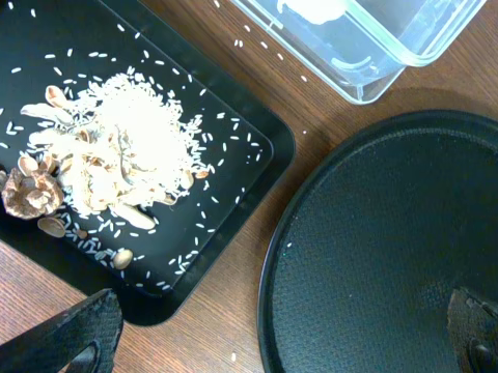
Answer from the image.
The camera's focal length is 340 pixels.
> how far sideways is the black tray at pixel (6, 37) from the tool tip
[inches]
8.5 in to the left
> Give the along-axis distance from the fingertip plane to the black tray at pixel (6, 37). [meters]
Approximately 0.210 m
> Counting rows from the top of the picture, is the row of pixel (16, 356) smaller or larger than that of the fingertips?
Larger
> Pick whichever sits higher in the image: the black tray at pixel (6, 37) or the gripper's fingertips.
The black tray at pixel (6, 37)
